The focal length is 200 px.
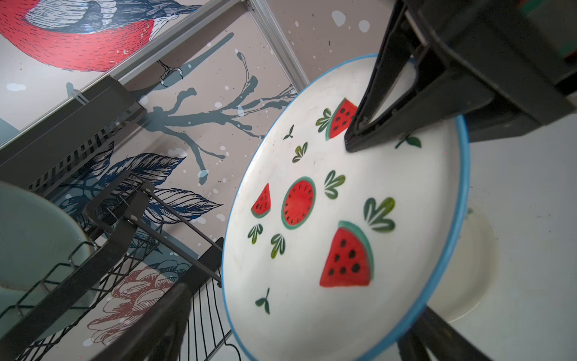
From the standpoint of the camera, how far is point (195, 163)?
562 mm

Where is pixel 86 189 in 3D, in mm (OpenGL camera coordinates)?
(-448, -27, -451)

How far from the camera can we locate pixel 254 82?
2.010ft

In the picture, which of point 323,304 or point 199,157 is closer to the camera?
point 323,304

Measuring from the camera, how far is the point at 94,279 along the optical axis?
167mm

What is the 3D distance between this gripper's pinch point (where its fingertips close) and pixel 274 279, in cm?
5.9

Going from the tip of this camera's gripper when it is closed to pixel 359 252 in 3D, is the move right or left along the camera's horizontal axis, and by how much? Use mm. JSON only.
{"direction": "right", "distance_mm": 38}

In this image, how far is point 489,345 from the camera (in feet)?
0.585

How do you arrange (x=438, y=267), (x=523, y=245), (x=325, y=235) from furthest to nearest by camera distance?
(x=523, y=245), (x=325, y=235), (x=438, y=267)

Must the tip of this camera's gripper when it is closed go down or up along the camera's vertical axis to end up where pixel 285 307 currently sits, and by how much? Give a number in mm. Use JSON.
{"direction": "down", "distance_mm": 28}

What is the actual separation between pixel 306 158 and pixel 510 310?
22.7 centimetres

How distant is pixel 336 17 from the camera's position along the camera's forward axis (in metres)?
0.441

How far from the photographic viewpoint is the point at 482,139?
9.2cm

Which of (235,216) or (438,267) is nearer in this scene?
(438,267)

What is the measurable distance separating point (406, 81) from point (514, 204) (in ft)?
0.809

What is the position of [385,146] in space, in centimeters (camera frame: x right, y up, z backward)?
(5.5, 1.5, -11.5)

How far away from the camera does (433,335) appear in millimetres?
64

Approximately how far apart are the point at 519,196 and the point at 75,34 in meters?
0.780

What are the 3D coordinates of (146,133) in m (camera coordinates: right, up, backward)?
(-0.345, 0.098, -0.495)

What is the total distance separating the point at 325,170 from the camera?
0.150 m

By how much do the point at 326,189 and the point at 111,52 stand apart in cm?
57.3

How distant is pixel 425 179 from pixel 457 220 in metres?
0.022

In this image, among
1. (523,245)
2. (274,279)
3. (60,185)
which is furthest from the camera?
(60,185)

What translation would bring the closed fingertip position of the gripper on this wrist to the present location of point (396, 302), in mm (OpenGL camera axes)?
(46, 2, 11)

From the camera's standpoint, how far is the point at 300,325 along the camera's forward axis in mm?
116

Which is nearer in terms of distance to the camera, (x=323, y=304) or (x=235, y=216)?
(x=323, y=304)

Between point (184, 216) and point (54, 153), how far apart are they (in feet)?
0.986
